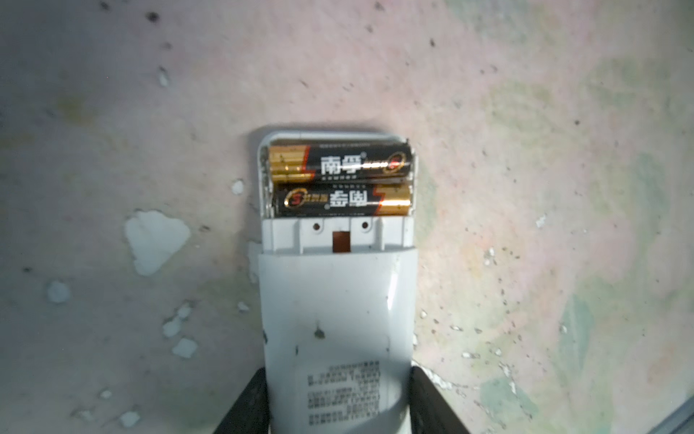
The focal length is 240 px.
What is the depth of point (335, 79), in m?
0.085
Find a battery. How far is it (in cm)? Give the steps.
Pixel: (326, 161)
Edge pixels: (269, 164), (411, 161)
Apparent span = √((411 - 269)² + (164 - 161)²) = 142 px
Physical span ≈ 4.4 cm
Depth = focal length · physical span / apparent span = 240 · 4.4 / 142 = 7.4 cm
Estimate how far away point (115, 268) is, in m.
0.079
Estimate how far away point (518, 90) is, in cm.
10.3
